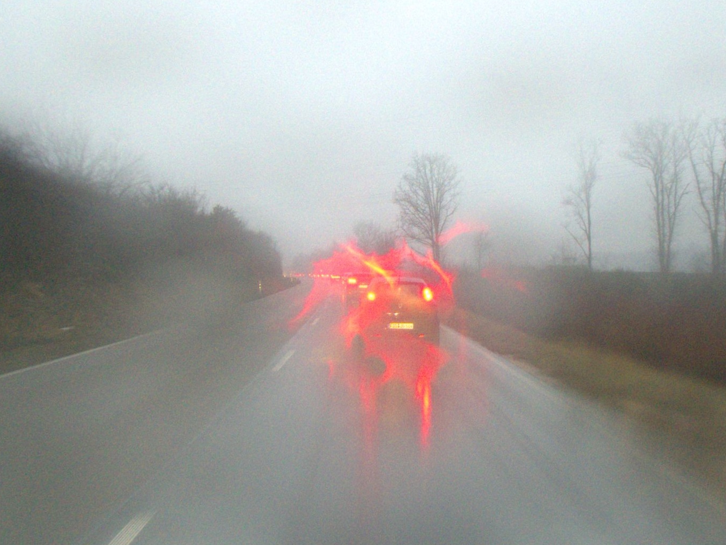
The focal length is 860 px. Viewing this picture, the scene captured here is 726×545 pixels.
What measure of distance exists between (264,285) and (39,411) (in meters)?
47.7

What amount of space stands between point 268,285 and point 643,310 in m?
37.7

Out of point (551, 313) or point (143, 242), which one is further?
point (143, 242)

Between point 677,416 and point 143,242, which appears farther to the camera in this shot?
point 143,242

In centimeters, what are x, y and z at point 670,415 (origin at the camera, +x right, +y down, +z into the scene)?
(333, 148, 924)

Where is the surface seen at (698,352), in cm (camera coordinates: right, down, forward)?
(701, 158, 1779)

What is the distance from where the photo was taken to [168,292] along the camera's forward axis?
3984 cm

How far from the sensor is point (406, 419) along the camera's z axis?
54.4ft

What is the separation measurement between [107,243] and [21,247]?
8.28 m

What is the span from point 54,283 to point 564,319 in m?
16.4

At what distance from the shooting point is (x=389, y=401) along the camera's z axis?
659 inches

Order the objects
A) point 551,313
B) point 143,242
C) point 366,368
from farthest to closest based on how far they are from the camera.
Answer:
point 143,242 > point 551,313 > point 366,368

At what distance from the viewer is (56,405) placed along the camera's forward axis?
1004 cm

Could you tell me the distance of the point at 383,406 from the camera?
1667 cm

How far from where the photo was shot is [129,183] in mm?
40747

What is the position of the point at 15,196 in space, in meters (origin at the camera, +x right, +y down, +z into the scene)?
(-11.24, -2.34, 28.34)

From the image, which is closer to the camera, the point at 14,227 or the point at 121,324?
the point at 121,324

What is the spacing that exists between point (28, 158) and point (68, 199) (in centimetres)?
527

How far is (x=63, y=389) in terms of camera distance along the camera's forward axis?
11419mm

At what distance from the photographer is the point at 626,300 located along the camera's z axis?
73.3 feet

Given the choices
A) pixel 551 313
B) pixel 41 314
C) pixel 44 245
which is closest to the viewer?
pixel 41 314

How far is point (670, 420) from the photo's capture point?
361 inches

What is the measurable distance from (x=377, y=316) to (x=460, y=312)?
1.60 m
